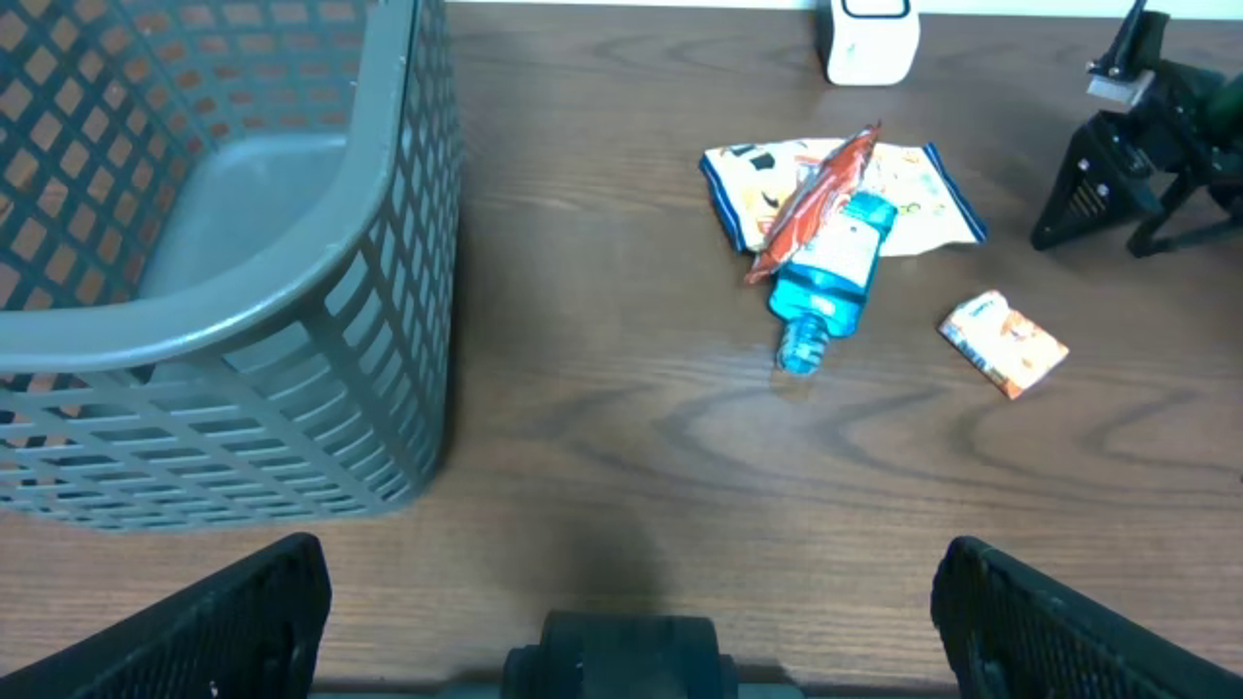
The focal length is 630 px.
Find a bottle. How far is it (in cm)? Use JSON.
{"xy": [818, 301], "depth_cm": 47.2}
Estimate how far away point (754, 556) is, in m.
0.405
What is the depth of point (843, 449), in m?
0.446
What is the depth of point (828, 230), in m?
0.493
